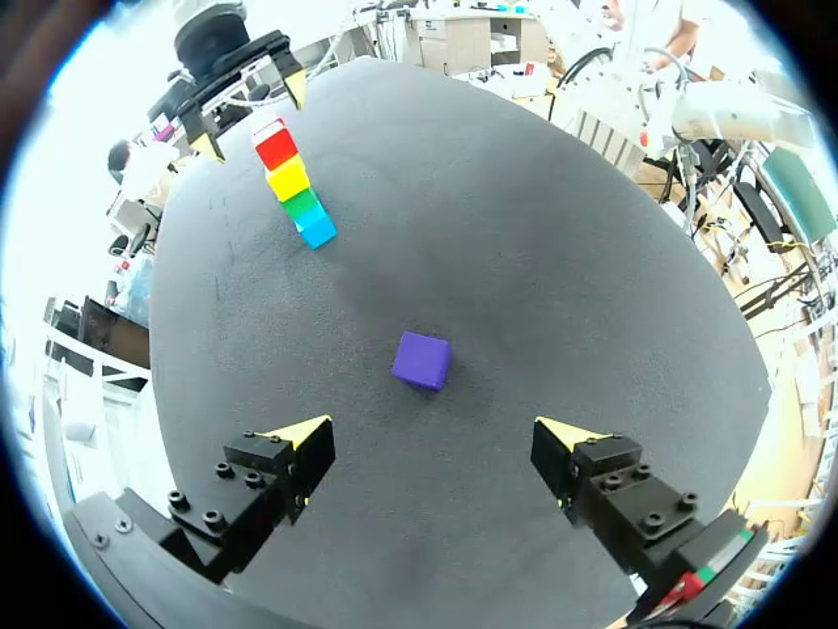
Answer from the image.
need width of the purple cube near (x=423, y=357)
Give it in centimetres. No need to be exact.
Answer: 3 centimetres
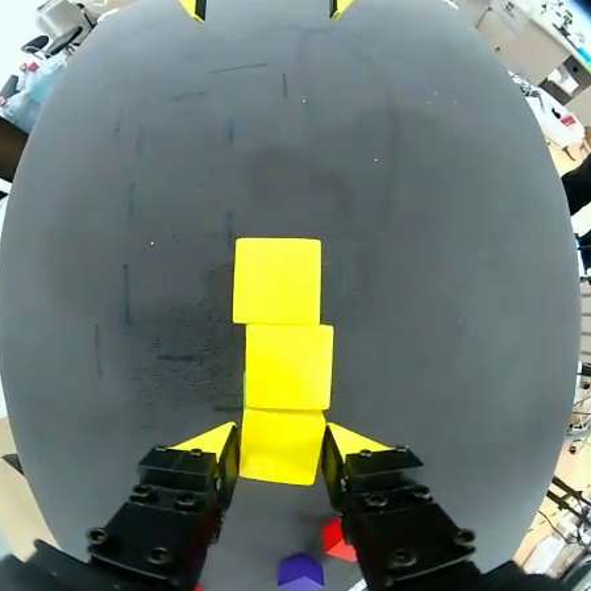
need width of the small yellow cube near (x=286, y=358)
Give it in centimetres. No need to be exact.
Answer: 3 centimetres
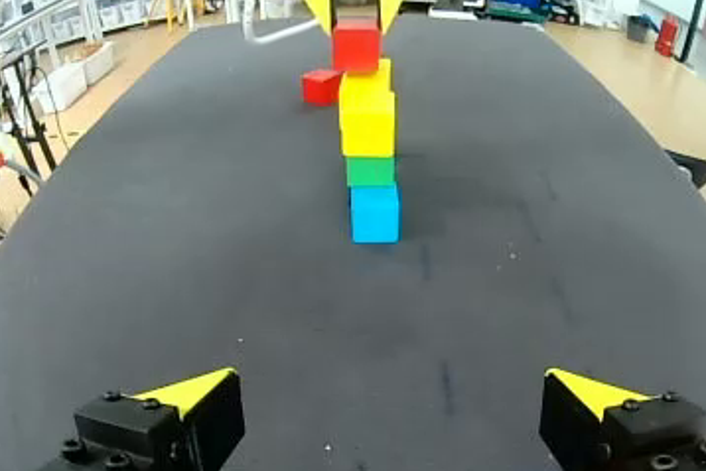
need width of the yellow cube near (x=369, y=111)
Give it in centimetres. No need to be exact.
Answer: 3 centimetres
